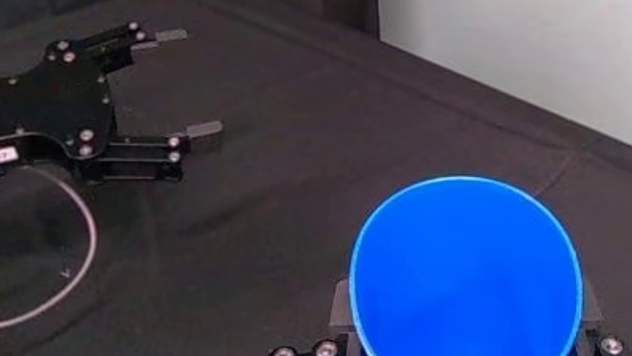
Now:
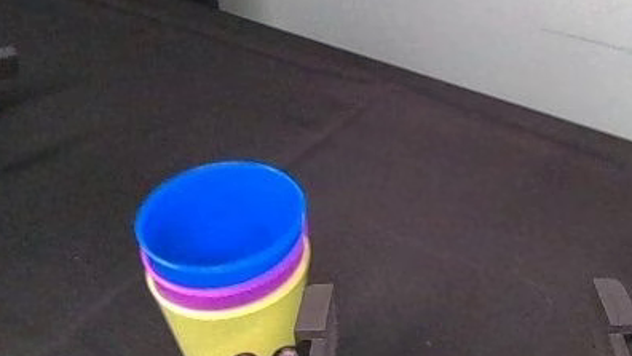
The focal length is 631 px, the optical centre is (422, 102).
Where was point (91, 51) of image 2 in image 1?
[270, 89]
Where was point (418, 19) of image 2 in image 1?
[588, 53]
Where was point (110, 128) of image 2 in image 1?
[295, 185]
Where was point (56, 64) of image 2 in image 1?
[238, 103]
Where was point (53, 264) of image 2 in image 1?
[252, 351]
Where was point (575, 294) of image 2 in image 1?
out of view
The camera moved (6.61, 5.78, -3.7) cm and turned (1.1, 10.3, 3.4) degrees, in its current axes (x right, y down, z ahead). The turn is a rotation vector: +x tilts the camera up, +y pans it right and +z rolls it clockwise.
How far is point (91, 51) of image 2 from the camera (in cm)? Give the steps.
In image 1: (270, 89)
Lens distortion: small
Corrected for the turn = (270, 89) rotated by (-1.1, -10.3, -3.4) degrees = (143, 114)
Parallax in y = 114 - 51 = 63 px
Pixels from centre = 114 - 102 = 12 px
Depth = (focal length × move down - pixels from centre × move ahead) / parallax = (631 × 5.78 - 12 × (-3.7)) / 63 = (3647.18 - (-44.4)) / 63 = 3691.58 / 63 = 58.6 cm
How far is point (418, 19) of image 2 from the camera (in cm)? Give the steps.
In image 1: (588, 53)
Lens distortion: small
Corrected for the turn = (588, 53) rotated by (-1.1, -10.3, -3.4) degrees = (468, 60)
Parallax in x = 468 - 418 = 50 px
Pixels from centre = 468 - 422 = 46 px
Depth = (focal length × move right - pixels from centre × move ahead) / parallax = (631 × 6.61 - 46 × (-3.7)) / 50 = (4170.91 - (-170.2)) / 50 = 4341.11 / 50 = 86.8 cm
